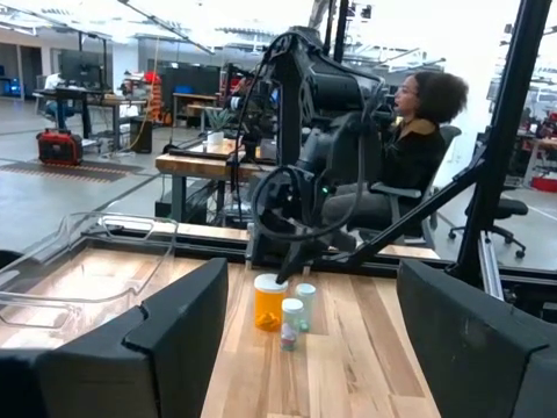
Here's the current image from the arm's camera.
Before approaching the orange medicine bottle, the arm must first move thirty-four millimetres left and two hundred fourteen millimetres down.
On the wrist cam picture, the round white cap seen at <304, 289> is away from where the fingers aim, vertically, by two hundred seventeen millimetres down.
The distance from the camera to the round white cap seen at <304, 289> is five hundred ten millimetres.
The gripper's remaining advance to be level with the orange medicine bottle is three hundred thirty-nine millimetres.
